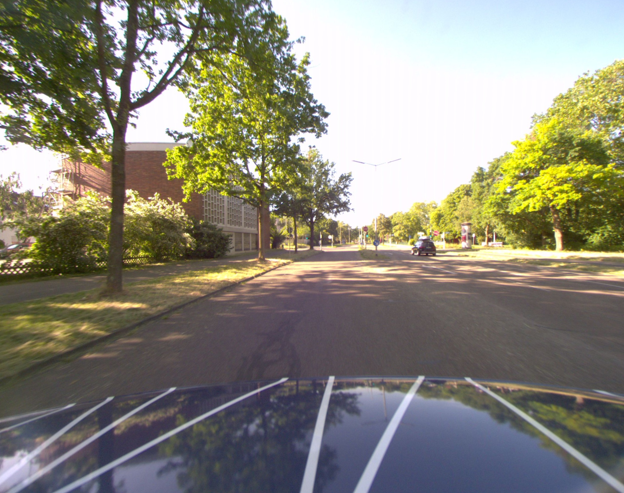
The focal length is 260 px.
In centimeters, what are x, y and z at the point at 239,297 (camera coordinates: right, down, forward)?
(-229, 163, 874)

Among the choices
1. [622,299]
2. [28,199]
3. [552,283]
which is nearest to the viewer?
[622,299]

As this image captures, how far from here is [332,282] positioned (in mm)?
10656

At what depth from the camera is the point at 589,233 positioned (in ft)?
87.8

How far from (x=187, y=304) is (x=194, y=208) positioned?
19486 mm

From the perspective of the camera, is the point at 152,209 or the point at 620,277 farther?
the point at 152,209

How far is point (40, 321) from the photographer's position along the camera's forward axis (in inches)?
232

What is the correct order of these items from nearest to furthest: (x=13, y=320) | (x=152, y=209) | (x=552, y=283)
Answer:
(x=13, y=320) → (x=552, y=283) → (x=152, y=209)

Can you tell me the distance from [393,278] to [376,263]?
7082 mm

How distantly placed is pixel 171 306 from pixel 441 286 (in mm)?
8374

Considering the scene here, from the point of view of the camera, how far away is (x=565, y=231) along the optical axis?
2819 centimetres

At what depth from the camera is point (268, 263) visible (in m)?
18.2

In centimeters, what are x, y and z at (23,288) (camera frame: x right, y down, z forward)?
(-1023, 148, 1035)

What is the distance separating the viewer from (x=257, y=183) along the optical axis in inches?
747

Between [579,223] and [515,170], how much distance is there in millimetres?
13508

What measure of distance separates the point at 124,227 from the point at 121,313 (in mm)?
11619

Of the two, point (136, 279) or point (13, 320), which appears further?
point (136, 279)

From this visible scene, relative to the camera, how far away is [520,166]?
73.8 feet

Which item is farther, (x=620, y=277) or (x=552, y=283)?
(x=620, y=277)

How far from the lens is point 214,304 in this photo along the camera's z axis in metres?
7.74

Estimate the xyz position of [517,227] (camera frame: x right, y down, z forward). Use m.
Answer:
(29.54, -2.75, 35.69)

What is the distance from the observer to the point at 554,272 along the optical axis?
12726mm

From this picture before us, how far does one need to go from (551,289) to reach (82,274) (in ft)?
67.9
